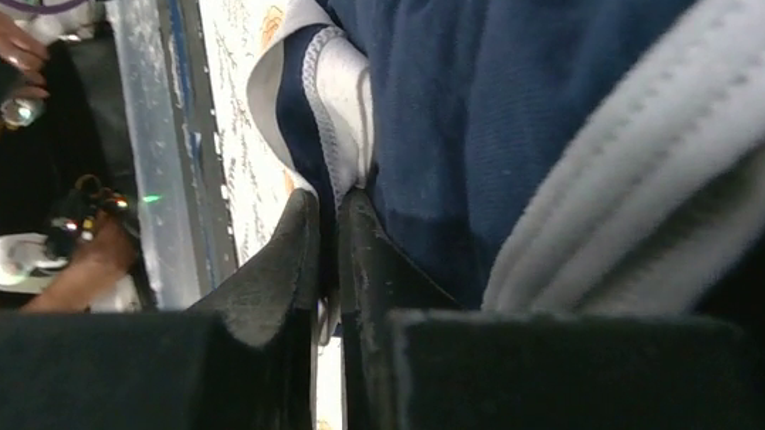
Prompt: How far is the fingertip position from the wide grey-white waistband at [723, 105]? (in cm) Answer in a sentence.
Response: The distance from the fingertips to the wide grey-white waistband at [723, 105] is 10 cm.

Prompt: How far is the fingertip position from the underwear at [524, 36]? (in cm) Answer in a sentence.
Response: The distance from the fingertips to the underwear at [524, 36] is 8 cm.

